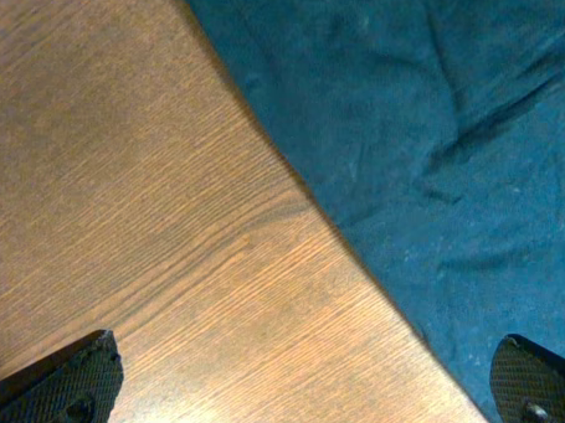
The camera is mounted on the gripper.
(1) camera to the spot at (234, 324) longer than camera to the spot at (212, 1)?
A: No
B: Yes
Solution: B
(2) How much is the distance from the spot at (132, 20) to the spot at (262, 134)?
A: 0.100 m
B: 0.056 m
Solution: A
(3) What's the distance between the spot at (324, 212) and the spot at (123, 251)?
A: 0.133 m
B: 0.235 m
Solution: A
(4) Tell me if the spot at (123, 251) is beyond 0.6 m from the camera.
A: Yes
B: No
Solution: B
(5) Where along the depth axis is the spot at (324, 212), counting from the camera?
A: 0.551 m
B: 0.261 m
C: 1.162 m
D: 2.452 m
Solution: B
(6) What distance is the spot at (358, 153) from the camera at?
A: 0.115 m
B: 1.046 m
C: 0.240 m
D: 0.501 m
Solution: C
